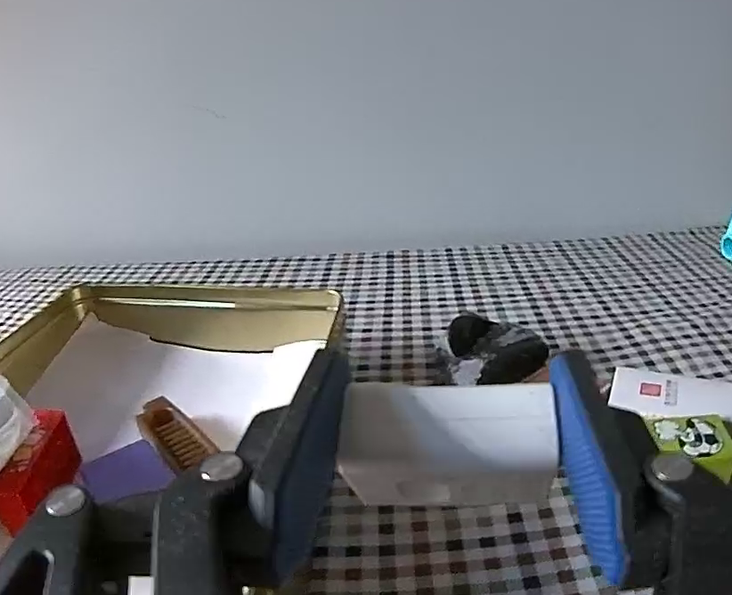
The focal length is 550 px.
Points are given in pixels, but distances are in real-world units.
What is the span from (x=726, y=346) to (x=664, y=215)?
25.6 centimetres

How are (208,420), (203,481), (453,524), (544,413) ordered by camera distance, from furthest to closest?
(208,420), (453,524), (544,413), (203,481)

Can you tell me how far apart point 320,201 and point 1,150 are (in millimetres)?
366

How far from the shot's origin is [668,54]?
445 millimetres

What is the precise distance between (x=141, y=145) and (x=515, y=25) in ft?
1.230

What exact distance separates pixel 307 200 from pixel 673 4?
420 millimetres

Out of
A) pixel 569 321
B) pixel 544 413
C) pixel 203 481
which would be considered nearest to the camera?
pixel 203 481

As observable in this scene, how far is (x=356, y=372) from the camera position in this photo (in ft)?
1.080

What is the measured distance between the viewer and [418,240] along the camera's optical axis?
0.524m

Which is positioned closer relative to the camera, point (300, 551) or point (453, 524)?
point (300, 551)

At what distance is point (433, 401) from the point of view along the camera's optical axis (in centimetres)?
10.9

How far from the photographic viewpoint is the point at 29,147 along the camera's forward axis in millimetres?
482

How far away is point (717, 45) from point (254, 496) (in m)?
0.600

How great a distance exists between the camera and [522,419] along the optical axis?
0.347 feet

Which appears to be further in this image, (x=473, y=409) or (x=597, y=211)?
(x=597, y=211)

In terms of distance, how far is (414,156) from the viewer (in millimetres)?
491

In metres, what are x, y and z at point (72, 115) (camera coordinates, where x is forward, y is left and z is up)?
(0.471, 0.303, 0.169)

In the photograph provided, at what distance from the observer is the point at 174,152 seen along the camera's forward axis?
48.9 cm

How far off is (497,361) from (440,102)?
0.284 m

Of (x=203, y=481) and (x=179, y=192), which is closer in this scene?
(x=203, y=481)

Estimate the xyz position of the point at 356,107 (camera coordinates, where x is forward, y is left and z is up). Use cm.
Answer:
(47.3, 1.1, 17.1)

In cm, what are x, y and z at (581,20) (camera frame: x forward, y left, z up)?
(43.5, -19.8, 26.0)

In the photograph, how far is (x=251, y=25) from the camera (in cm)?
44.0
